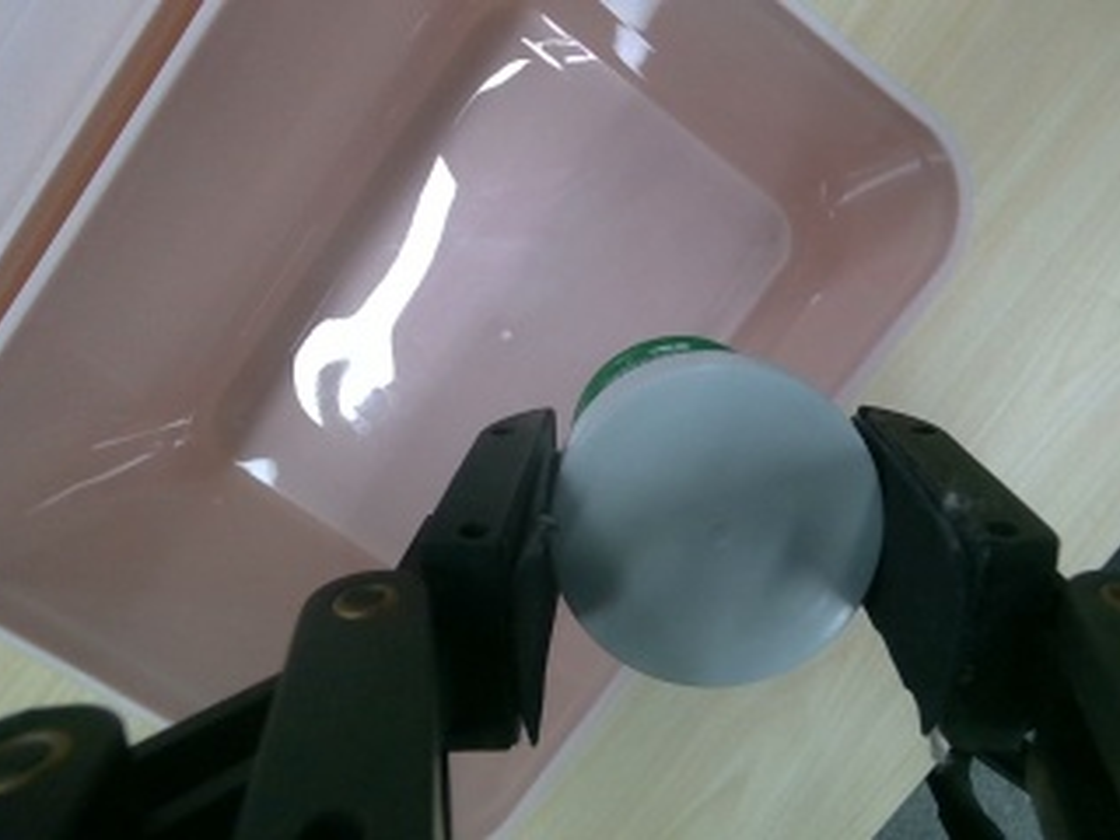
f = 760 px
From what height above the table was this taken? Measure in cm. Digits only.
29.4
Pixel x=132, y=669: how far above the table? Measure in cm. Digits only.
11.5
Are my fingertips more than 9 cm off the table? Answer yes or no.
yes
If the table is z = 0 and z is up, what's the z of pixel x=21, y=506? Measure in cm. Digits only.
9.0
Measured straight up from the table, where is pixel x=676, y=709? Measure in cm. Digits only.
0.0
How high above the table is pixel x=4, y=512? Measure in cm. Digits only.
9.7
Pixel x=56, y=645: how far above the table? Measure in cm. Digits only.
12.0
